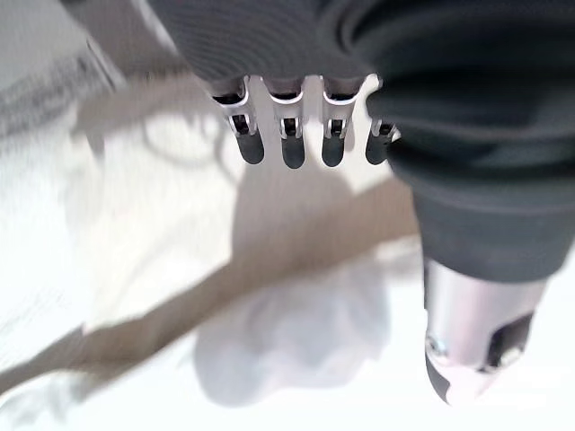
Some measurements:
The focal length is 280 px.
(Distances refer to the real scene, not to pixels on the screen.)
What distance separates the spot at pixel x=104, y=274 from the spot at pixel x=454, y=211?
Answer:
33.0 cm
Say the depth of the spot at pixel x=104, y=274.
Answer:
29.2 cm
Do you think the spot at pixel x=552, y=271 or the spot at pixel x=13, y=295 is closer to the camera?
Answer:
the spot at pixel x=552, y=271
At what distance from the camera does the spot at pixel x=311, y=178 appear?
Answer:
30.0 cm
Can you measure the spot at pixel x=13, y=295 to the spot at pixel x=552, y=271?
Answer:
42.5 cm
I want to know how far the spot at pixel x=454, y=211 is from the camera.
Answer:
6.2 cm
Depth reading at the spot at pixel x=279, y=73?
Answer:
7.8 cm
